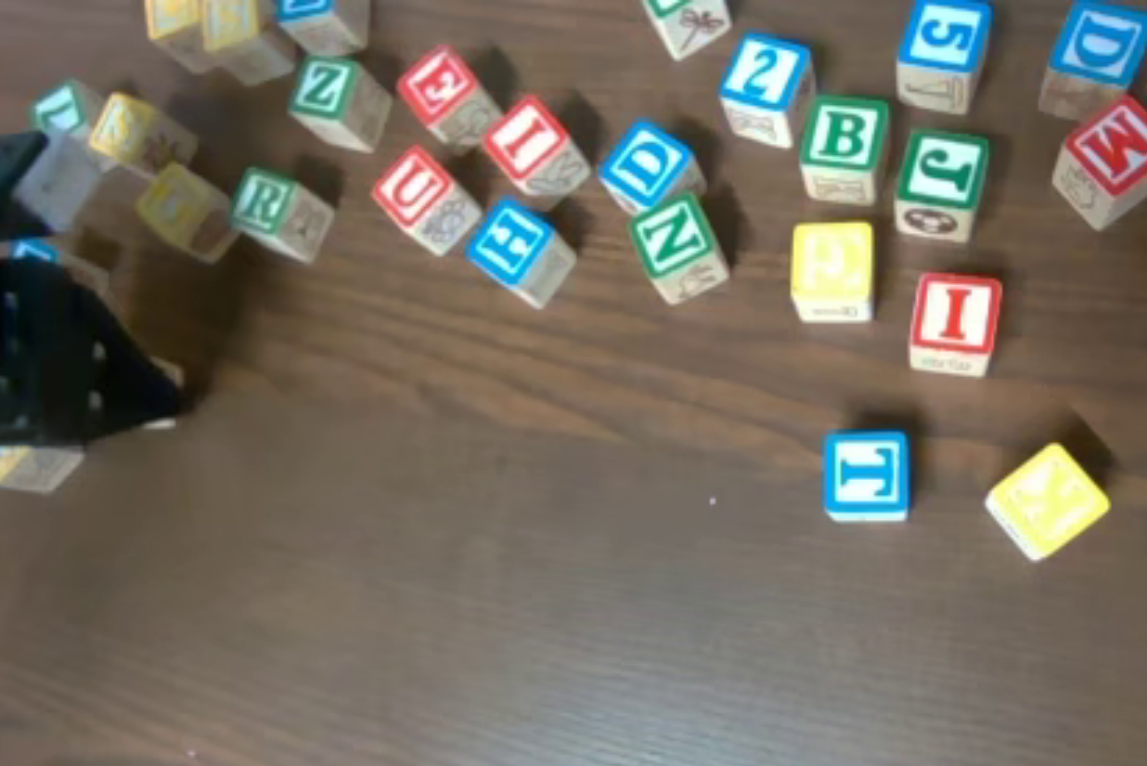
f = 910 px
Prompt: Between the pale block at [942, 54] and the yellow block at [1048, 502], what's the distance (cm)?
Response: 17.8 centimetres.

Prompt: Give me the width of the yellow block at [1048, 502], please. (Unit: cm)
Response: 3.4 centimetres.

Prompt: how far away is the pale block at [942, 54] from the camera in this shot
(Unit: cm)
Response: 34.7 centimetres.

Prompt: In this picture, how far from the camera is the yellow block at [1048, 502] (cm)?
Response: 31.9 centimetres.

